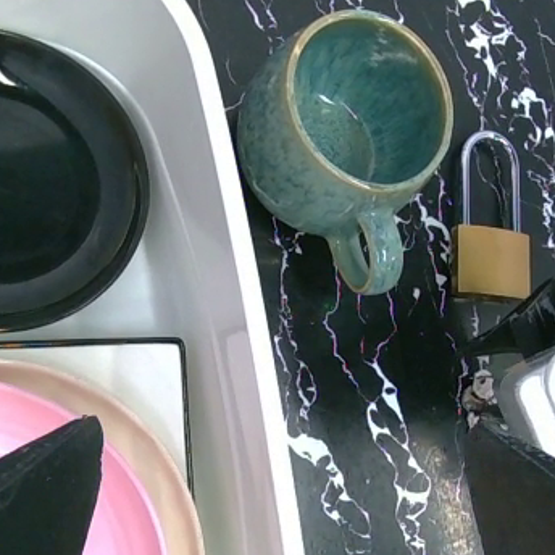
What's the spacing between the jaw tips and the teal mug seen at column 346, row 108? Report lengths in m. Roughly is fine.
0.29 metres
Is the yellow padlock seen at column 489, row 254 on the left or right of the gripper as seen in the photo?
right
